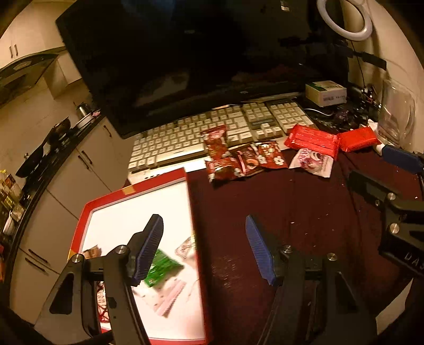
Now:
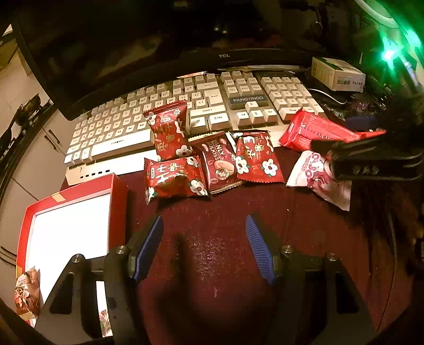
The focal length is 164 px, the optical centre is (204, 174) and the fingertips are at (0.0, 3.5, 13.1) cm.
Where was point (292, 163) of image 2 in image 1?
[292, 156]
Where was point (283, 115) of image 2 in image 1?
[285, 130]
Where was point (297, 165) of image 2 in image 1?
[295, 157]
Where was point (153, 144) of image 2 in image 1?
[205, 153]
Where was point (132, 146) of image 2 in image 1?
[190, 154]
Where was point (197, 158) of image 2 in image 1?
[235, 158]
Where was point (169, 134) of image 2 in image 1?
[218, 145]
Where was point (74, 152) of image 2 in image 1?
[138, 160]
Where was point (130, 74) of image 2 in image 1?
[172, 106]
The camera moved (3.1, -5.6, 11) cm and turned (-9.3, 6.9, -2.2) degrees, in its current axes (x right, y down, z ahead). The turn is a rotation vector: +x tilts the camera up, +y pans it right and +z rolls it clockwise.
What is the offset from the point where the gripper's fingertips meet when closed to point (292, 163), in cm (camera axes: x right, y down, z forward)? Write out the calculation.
Match in image 1: (292, 156)
Lens distortion: large, but it mostly cancels out here
With the camera's turn undone = (292, 156) rotated by (9.3, -6.9, 2.2) degrees = (271, 133)
Shift in y = 133 - 163 = -30 px
Pixels from centre = 133 - 174 = -41 px
Depth = (focal length · move down - pixels from centre · move ahead) / shift = (164 · (-5.6) - (-41) · 11) / (-30) = (-918.4 - (-451)) / (-30) = -467.4 / (-30) = 15.6 cm
Right of the camera ≈ 9.4 cm
Down from the camera ≈ -1.1 cm
From the fingertips = (right, down, depth) - fingertips = (9.4, -1.1, 15.6) - (0.0, 3.5, 13.1) = (9.4, -4.6, 2.5) cm
Between the fingers? no
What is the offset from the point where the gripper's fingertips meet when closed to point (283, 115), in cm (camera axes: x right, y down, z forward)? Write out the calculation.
Match in image 1: (285, 130)
Lens distortion: too large to triangulate
Estimated depth ≈ 18.4 cm
Right of the camera ≈ 10.2 cm
Down from the camera ≈ -7.5 cm
From the fingertips = (right, down, depth) - fingertips = (10.2, -7.5, 18.4) - (0.0, 3.5, 13.1) = (10.2, -11.0, 5.3) cm
Between the fingers? no
